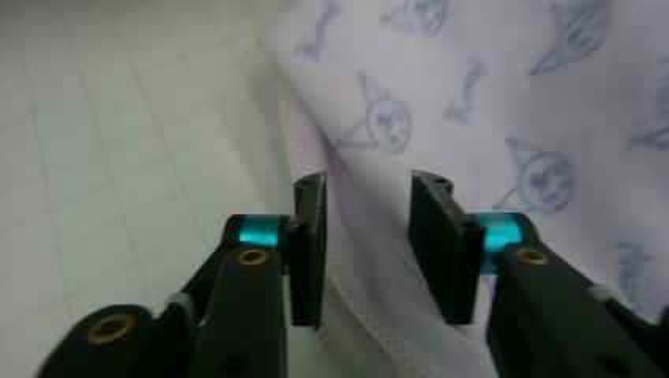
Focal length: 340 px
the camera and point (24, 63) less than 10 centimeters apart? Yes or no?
No
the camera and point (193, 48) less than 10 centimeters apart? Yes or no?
No
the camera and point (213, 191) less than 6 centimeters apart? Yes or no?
No
